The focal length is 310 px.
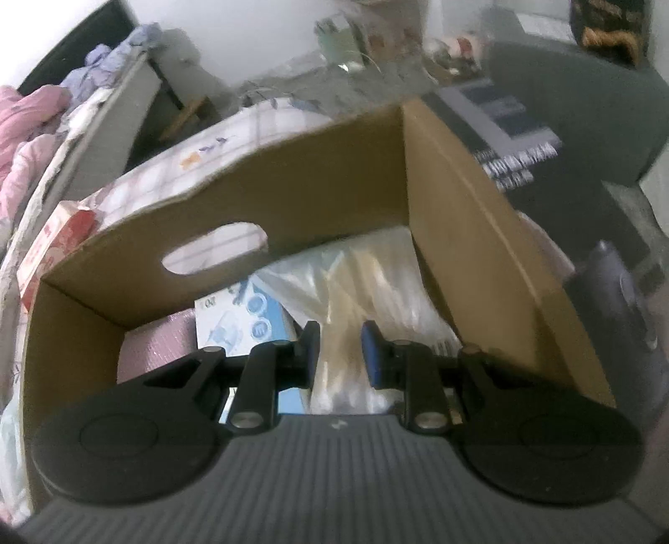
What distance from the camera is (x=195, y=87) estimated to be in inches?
52.92

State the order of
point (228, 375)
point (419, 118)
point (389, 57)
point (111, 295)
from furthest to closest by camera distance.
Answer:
point (389, 57)
point (111, 295)
point (419, 118)
point (228, 375)

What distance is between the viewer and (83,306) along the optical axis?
0.190 meters

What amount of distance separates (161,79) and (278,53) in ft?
2.109

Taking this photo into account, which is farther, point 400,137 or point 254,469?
point 400,137

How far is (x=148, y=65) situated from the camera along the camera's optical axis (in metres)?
1.131

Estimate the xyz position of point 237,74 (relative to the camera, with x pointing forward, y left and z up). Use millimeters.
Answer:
(1381, 546, 1013)

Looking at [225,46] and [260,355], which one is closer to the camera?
[260,355]

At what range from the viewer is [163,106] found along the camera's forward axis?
1.329 m

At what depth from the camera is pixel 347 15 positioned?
3.593ft

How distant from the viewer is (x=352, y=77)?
128.1 centimetres

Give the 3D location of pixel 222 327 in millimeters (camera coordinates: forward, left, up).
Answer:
(196, 79, -43)

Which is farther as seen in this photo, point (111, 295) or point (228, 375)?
point (111, 295)

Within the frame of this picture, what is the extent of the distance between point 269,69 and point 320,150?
162.3cm

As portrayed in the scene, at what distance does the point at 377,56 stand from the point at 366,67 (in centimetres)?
11.2

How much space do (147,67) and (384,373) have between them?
1784 mm

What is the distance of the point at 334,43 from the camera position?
1.102 meters

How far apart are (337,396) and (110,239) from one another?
0.548 ft

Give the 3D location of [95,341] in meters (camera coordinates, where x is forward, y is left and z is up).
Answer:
(0.192, 0.200, -0.064)

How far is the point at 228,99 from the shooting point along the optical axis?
1.471 meters

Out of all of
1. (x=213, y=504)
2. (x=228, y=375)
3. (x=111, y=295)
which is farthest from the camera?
(x=111, y=295)

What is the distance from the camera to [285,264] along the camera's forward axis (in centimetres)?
20.1

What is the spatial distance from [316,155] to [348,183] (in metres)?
0.027
